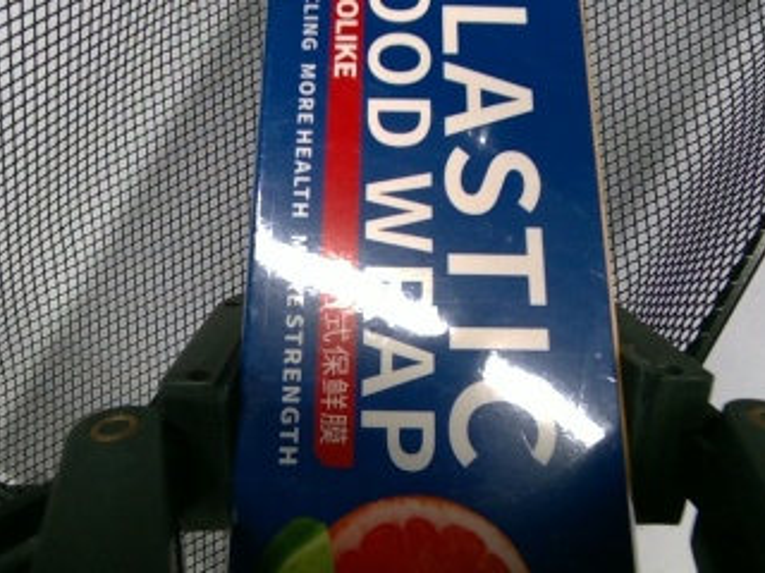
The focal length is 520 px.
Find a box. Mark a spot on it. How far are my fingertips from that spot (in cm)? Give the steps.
Where the fingertips would meet: at (408, 316), depth: about 11.2 cm
Box: at (436, 239), depth: about 6.3 cm
Forward = object depth - fingertip depth = 6.3 - 11.2 = -4.9 cm
Right of the fingertips: about 0.0 cm
Down from the fingertips: about -1.2 cm
Total distance = sqrt(forward^2 + right^2 + down^2) = sqrt((-4.9)^2 + 0.0^2 + (-1.2)^2) = 5.0 cm
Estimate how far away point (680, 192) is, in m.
0.168
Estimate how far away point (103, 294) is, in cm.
18.5
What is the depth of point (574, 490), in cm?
5.9
